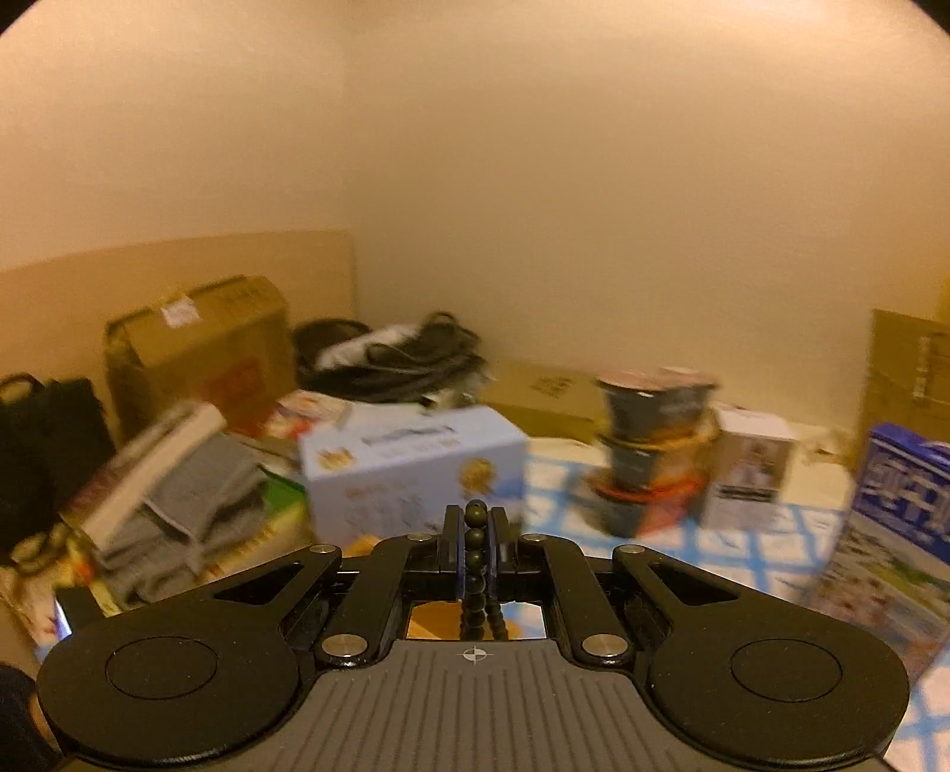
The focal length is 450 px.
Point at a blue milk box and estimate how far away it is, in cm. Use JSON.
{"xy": [384, 481], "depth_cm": 48.8}
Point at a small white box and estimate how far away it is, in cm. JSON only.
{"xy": [753, 446], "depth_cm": 59.5}
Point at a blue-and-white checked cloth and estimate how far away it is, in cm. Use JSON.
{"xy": [776, 561], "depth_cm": 55.5}
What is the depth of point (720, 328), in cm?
108.9
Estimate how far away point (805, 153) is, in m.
0.80
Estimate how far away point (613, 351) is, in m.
1.24
